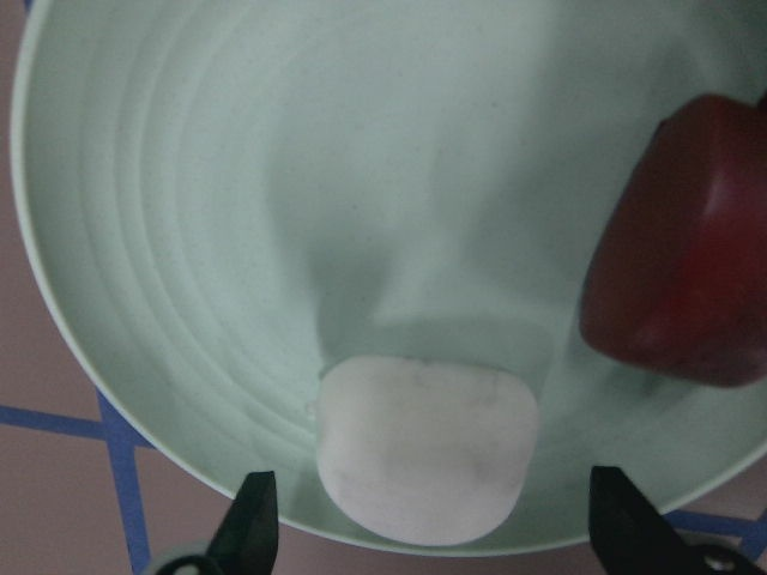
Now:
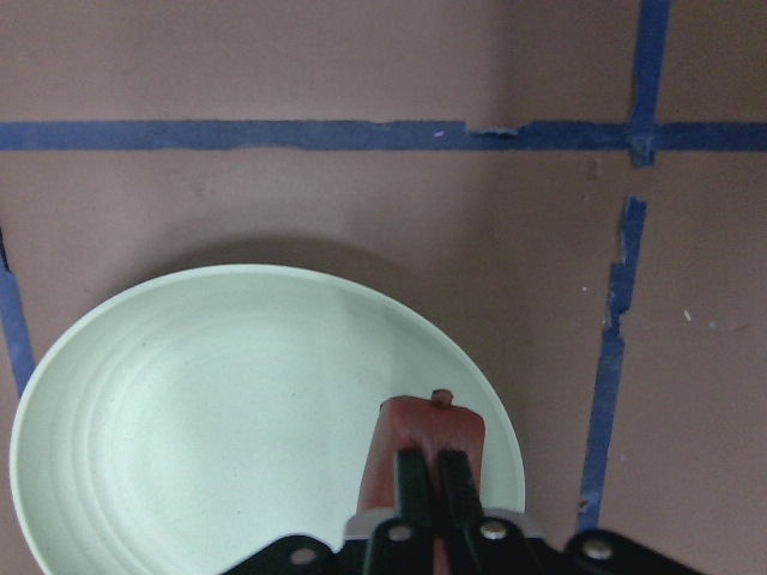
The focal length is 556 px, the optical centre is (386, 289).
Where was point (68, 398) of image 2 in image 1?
[120, 34]
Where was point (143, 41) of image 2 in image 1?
out of view
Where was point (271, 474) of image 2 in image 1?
[429, 240]
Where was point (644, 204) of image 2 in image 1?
out of view
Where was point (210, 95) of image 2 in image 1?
out of view
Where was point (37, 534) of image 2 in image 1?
[61, 274]
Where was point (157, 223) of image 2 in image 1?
out of view
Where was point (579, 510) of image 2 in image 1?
out of view
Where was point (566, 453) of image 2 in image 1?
out of view
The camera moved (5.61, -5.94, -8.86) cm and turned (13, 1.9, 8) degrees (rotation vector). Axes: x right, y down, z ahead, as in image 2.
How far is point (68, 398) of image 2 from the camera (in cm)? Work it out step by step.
Same point in image 1: (120, 34)
Lens distortion: small
Corrected for the turn = (120, 34) rotated by (-13, -1.9, -8) degrees = (93, 209)
Parallax in y = 209 - 398 = -189 px
Pixels from centre = 209 - 289 = -80 px
Depth = (focal length × move down - pixels from centre × move ahead) / parallax = (556 × (-5.94) - (-80) × (-8.86)) / (-189) = (-3302.64 - 708.8) / (-189) = -4011.44 / (-189) = 21.2 cm
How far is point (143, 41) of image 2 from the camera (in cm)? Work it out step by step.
Same point in image 1: out of view, so can't triangulate
Estimated depth ≈ 18.7 cm
